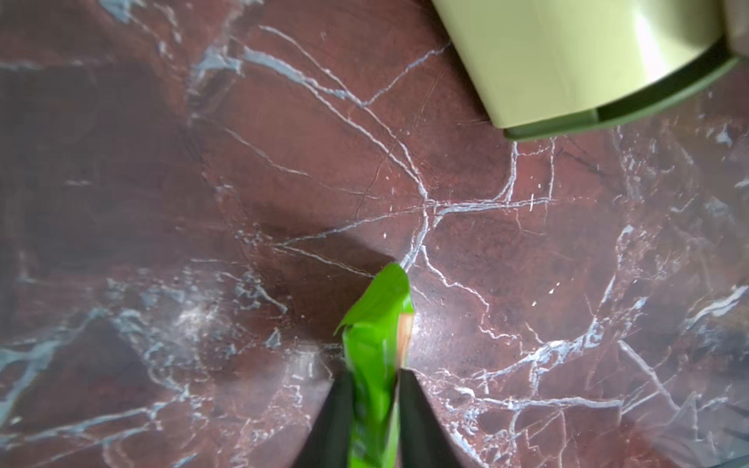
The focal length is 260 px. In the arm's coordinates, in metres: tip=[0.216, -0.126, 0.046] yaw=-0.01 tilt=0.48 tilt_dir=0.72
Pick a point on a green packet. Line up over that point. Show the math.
Green packet: pixel (375, 344)
Where the gripper would land: (374, 381)
Error right in the image ≈ -0.003 m
Error up in the image ≈ 0.020 m
Image right, in the arm's axes = (cos(yaw), sin(yaw)) = (cos(-0.01), sin(-0.01)) = (1.000, -0.010)
Image up, in the arm's axes = (-sin(yaw), cos(yaw)) = (0.010, 1.000)
Move = error right × image right + error up × image up = -0.003 × (1.000, -0.010) + 0.020 × (0.010, 1.000) = (-0.003, 0.020) m
Goal = tip + move = (0.216, -0.126) + (-0.003, 0.020) = (0.213, -0.106) m
Distance to move = √((-0.003)² + 0.020²) = 0.02022 m
Lined up before moving (within 0.02 m)? 0.02022 ≥ 0.02, so no
